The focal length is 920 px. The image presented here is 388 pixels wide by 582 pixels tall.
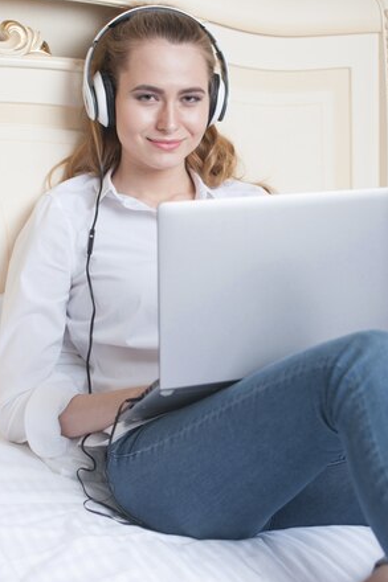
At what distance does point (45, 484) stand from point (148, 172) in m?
0.51

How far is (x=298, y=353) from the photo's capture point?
1.02 metres

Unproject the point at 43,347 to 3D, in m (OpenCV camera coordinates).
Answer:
(-0.22, 0.08, 1.34)

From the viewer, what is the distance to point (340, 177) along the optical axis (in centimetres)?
178

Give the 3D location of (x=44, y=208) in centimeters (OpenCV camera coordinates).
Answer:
(-23, -13, 142)

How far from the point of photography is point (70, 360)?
1.44 meters

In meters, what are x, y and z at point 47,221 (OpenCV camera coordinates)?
(-0.22, -0.10, 1.40)

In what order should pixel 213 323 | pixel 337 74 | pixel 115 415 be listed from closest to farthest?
pixel 213 323 < pixel 115 415 < pixel 337 74

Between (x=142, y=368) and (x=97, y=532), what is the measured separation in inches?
11.2

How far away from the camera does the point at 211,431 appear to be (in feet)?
3.49

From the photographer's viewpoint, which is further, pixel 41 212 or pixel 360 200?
pixel 41 212

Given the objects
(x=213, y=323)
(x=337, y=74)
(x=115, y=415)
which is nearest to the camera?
(x=213, y=323)

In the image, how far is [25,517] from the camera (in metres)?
1.20

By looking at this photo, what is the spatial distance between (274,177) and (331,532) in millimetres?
747

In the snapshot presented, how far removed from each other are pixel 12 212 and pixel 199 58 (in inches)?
15.2

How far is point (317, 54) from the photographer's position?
172 cm

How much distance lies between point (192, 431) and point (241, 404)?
83mm

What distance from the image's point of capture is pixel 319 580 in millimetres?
1081

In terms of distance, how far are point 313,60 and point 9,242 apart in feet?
2.17

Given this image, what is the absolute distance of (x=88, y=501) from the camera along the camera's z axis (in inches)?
49.6

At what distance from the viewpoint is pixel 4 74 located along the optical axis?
1475 millimetres

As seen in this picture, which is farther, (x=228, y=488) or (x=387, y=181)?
(x=387, y=181)
